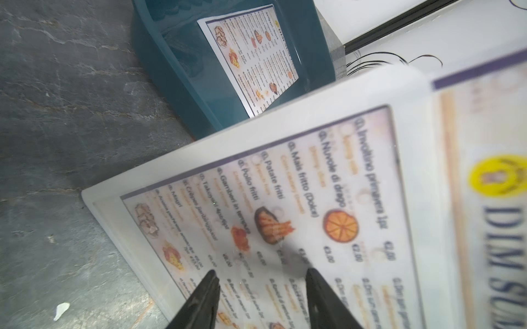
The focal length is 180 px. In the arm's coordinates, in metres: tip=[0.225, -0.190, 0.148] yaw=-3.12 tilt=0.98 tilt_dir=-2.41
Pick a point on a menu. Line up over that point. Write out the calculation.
Menu: at (327, 184)
Going straight down, the gripper lands at: (238, 261)
Offset right in the picture ≈ 0.000 m
Offset up in the picture ≈ 0.041 m
Picture right, in the arm's axes = (cos(yaw), sin(yaw)) = (cos(-3.12), sin(-3.12)) = (-1.000, -0.022)
Picture up, in the arm's axes = (-sin(yaw), cos(yaw)) = (0.022, -1.000)
Move = offset right × picture right + offset up × picture up = 0.000 × (-1.000, -0.022) + 0.041 × (0.022, -1.000) = (0.001, -0.041) m
Goal = tip + move = (0.225, -0.190) + (0.001, -0.041) = (0.226, -0.231) m
Length of the move = √(0.001² + (-0.041)²) = 0.041 m
Already lined up (within 0.02 m)? 0.041 ≥ 0.02, so no
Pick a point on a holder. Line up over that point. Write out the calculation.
Holder: at (189, 90)
Going straight down, the gripper lands at: (238, 261)
Offset right in the picture ≈ -0.006 m
Offset up in the picture ≈ 0.114 m
Picture right, in the arm's axes = (cos(yaw), sin(yaw)) = (cos(-3.12), sin(-3.12)) = (-1.000, -0.022)
Picture up, in the arm's axes = (-sin(yaw), cos(yaw)) = (0.022, -1.000)
Move = offset right × picture right + offset up × picture up = -0.006 × (-1.000, -0.022) + 0.114 × (0.022, -1.000) = (0.009, -0.114) m
Goal = tip + move = (0.225, -0.190) + (0.009, -0.114) = (0.234, -0.304) m
Length of the move = √(0.009² + (-0.114)²) = 0.114 m
Already lined up (within 0.02 m)? 0.114 ≥ 0.02, so no
